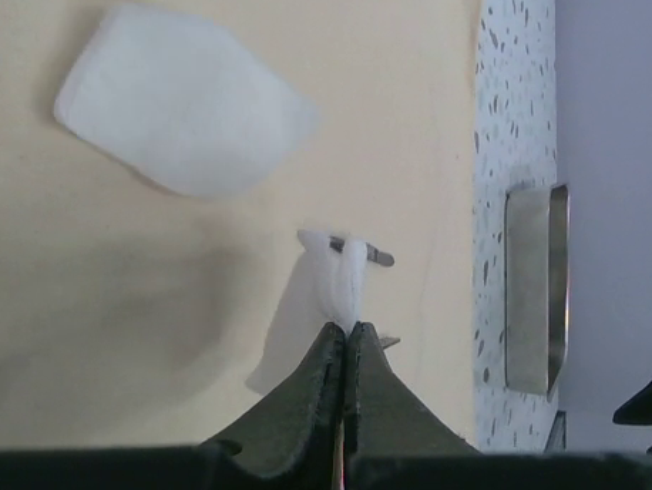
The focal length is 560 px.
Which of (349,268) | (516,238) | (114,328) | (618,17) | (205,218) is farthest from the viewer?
(618,17)

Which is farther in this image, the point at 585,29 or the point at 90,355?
the point at 585,29

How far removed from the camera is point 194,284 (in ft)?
0.632

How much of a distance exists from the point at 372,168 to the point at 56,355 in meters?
0.188

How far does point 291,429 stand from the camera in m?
0.080

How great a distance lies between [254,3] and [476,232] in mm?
323

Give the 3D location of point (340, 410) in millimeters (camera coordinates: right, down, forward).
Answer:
(3, 27, 92)

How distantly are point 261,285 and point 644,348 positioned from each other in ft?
2.845

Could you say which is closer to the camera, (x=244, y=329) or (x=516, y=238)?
(x=244, y=329)

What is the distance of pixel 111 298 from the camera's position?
166 mm

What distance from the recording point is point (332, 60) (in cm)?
26.0

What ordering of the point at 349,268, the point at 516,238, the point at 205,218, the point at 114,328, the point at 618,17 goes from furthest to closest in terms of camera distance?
the point at 618,17 → the point at 516,238 → the point at 205,218 → the point at 114,328 → the point at 349,268

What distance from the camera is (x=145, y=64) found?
17.2cm

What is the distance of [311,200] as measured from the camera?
25.0 cm

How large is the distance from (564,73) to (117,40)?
0.832 meters

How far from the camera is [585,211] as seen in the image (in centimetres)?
86.6

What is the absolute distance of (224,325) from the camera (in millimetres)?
206

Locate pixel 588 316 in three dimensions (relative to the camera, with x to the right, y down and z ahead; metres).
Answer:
(0.446, 0.123, 0.904)

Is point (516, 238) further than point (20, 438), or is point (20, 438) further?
point (516, 238)

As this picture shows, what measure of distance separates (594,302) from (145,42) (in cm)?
89.7

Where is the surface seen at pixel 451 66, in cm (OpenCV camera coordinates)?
(9.0, -12.8, 38.9)

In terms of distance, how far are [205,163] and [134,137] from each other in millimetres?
30

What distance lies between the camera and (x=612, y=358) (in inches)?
35.51
